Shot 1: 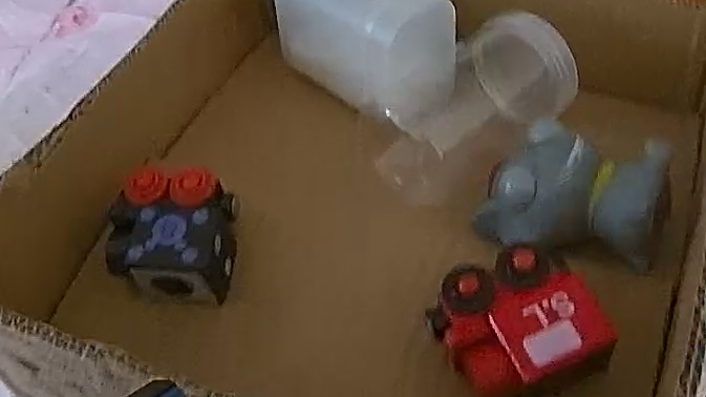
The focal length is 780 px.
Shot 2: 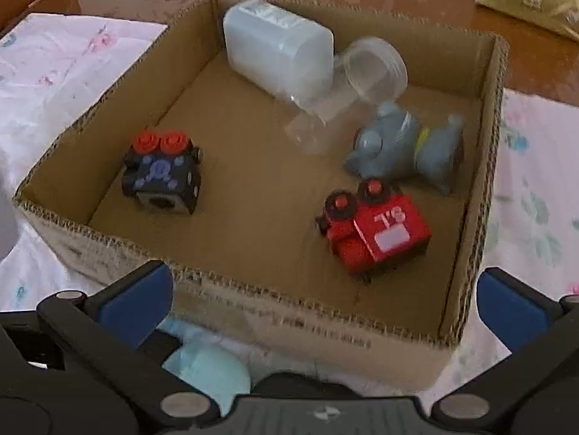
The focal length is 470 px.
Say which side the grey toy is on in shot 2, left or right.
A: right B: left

A

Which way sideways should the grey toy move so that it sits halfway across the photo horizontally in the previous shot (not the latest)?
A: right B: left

B

